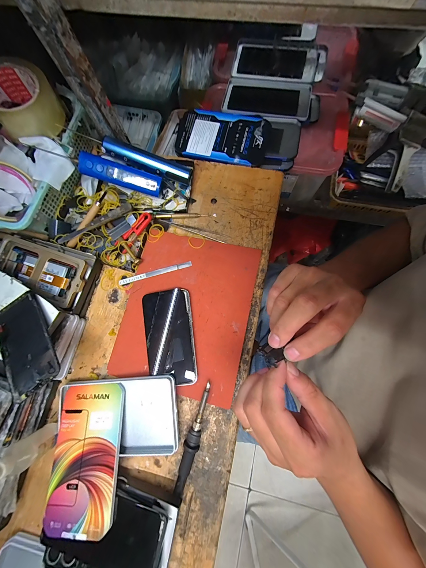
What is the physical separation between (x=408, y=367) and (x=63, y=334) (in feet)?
1.509

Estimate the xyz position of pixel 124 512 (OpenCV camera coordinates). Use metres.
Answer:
(-0.113, 0.289, 0.262)

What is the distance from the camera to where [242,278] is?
34.6cm

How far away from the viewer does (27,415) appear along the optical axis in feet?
0.958

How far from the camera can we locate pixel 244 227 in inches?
14.57

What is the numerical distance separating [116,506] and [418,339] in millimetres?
427

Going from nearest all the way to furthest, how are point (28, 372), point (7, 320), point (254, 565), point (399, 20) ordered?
point (399, 20) < point (28, 372) < point (7, 320) < point (254, 565)

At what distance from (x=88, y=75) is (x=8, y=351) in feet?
1.270

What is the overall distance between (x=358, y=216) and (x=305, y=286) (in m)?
0.459

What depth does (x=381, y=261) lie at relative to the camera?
0.991 feet

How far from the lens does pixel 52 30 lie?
0.227m

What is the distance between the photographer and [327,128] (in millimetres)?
428

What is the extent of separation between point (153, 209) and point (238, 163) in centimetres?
18.3

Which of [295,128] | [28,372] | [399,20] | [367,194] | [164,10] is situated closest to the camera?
[399,20]

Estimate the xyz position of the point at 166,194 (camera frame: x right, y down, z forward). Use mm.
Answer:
(-88, -169, 392)

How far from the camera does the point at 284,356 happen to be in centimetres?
19.3

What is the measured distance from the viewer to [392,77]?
480 millimetres

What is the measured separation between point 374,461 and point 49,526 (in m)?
0.420

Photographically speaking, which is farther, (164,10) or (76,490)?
(76,490)

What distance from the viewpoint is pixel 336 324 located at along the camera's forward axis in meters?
0.178

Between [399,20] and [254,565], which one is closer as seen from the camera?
[399,20]

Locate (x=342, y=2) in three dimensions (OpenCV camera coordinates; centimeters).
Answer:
(11.6, -25.2, 18.5)

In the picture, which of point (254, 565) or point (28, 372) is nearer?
point (28, 372)
